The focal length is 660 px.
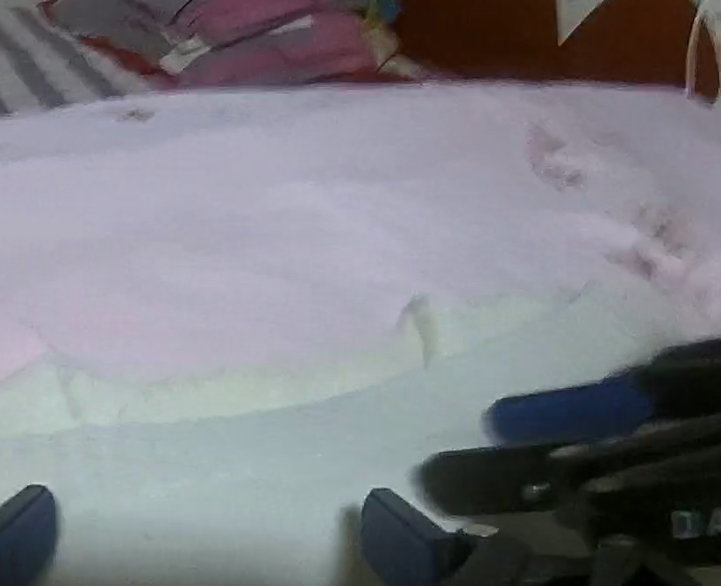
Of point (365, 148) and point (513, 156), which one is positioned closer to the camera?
point (365, 148)

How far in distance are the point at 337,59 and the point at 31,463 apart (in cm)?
118.4

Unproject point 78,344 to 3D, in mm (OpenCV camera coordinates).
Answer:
(-93, 16, 204)

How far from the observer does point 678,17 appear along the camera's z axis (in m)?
0.996

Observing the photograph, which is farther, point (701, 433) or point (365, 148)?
point (365, 148)

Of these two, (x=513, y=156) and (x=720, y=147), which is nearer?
(x=513, y=156)

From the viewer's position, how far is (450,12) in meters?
1.354

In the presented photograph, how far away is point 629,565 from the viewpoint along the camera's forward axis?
0.090 metres

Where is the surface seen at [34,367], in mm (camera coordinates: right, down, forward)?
(-101, 23, 187)

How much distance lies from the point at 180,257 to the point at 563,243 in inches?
8.95

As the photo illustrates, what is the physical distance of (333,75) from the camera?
3.983 ft

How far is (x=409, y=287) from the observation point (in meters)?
0.287

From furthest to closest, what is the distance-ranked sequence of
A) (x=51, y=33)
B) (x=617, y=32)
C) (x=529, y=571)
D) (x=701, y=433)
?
(x=51, y=33) → (x=617, y=32) → (x=701, y=433) → (x=529, y=571)

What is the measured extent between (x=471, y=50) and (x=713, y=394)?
4.227ft

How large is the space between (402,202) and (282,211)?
0.073 metres

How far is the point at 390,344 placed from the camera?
0.252 metres

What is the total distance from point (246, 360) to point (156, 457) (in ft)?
0.176

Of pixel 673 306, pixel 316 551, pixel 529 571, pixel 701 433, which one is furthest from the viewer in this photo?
pixel 673 306

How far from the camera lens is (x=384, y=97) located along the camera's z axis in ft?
1.560

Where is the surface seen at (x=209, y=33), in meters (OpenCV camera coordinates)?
(-0.262, -0.492, 1.148)

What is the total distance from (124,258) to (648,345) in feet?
0.829

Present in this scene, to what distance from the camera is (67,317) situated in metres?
0.212

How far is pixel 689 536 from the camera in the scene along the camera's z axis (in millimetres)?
123
